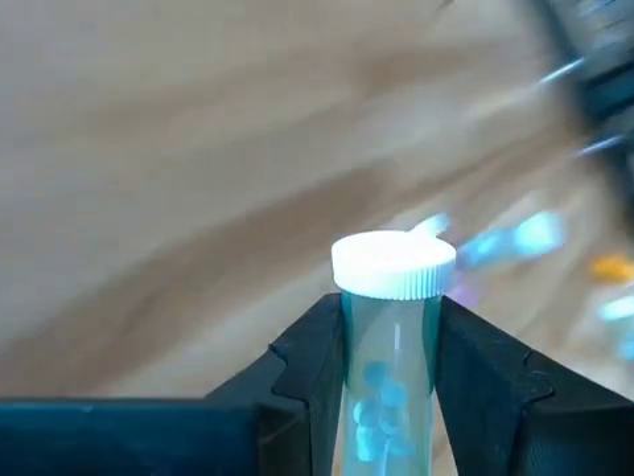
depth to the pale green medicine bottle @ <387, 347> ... 9 cm
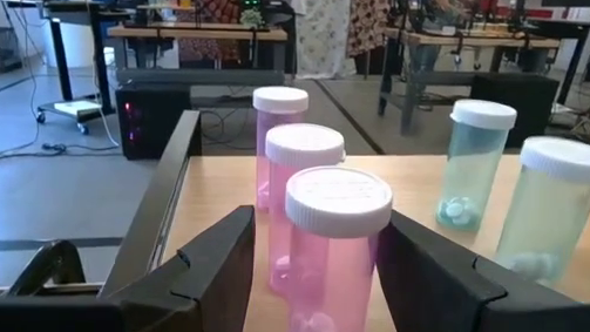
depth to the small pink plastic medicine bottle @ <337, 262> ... 9 cm
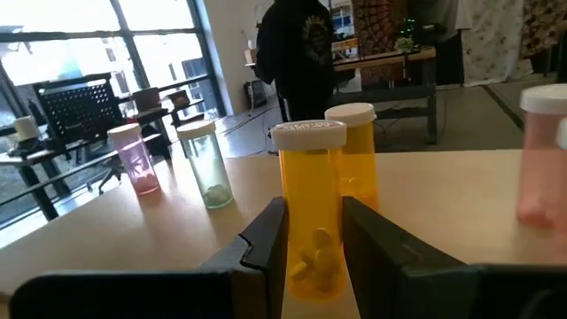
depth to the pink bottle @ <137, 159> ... 26 cm
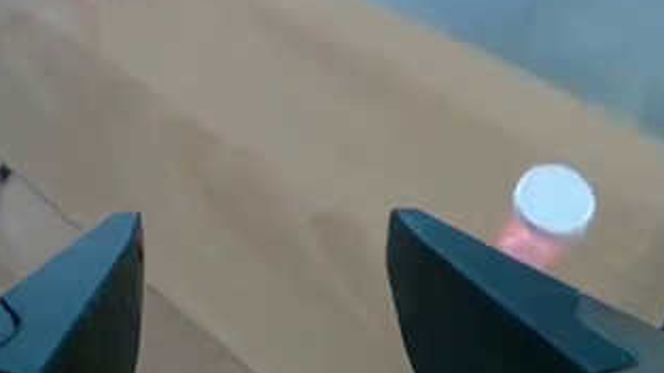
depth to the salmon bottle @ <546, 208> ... 26 cm
